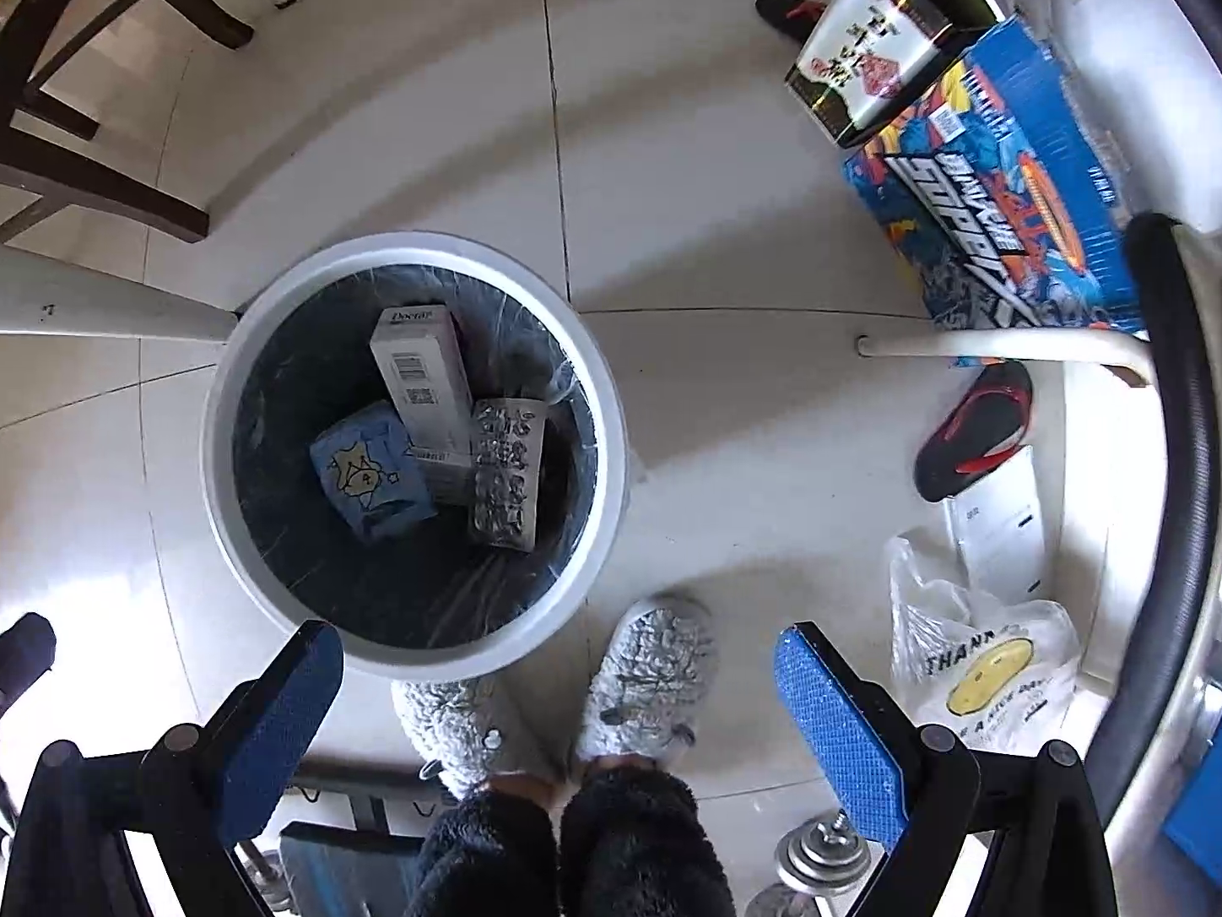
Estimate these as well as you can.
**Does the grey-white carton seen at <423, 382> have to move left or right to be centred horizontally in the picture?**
right

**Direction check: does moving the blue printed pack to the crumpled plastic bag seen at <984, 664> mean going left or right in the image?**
right

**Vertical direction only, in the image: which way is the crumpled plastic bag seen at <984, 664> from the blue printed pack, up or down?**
down

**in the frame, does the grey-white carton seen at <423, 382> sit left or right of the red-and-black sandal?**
left

